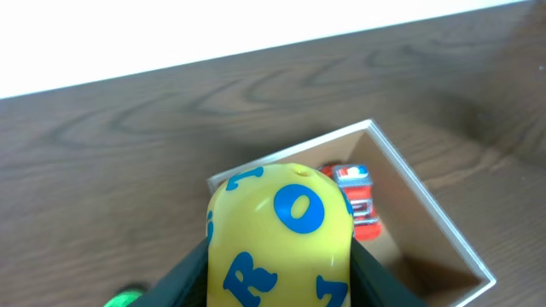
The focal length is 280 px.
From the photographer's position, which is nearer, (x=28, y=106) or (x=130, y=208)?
(x=130, y=208)

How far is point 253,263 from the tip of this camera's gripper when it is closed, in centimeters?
2.7

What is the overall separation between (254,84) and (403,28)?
35.8cm

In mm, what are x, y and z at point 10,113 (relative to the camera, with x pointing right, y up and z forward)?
(-384, 59, 398)

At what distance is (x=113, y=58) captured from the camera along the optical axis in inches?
16.71

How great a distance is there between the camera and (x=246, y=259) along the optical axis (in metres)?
0.07

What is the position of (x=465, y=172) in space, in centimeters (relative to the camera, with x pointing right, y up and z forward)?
(27.7, -2.7, 40.1)

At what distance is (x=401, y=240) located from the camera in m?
0.32

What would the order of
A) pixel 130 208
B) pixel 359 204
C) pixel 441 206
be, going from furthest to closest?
pixel 441 206, pixel 130 208, pixel 359 204

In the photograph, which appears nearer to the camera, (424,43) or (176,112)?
(176,112)

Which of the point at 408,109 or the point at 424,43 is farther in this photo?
the point at 424,43

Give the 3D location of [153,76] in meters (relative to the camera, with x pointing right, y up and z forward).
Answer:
(-0.202, 0.129, 0.456)

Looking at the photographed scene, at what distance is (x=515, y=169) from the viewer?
0.41 metres

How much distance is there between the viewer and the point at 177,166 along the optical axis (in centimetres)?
37.3

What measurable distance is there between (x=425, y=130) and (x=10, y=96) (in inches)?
25.14

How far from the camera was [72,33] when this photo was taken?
375 millimetres

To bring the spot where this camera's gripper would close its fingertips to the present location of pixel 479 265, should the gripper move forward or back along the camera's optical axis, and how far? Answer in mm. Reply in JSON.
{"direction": "forward", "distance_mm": 137}

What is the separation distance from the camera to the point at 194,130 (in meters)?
0.41

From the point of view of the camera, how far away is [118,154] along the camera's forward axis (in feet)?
1.24

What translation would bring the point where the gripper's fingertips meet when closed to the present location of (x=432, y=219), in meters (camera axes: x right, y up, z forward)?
(0.150, -0.028, 0.166)

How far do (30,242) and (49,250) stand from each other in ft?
0.08

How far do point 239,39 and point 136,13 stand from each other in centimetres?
16.1

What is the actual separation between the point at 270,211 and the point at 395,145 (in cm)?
38.9

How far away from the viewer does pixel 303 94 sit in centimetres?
45.8

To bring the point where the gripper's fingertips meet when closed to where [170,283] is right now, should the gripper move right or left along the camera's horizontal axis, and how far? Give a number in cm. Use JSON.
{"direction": "left", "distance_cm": 2.3}

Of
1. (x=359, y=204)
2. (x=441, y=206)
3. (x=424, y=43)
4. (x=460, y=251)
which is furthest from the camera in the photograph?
(x=424, y=43)

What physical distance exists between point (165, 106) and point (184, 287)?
15.95 inches
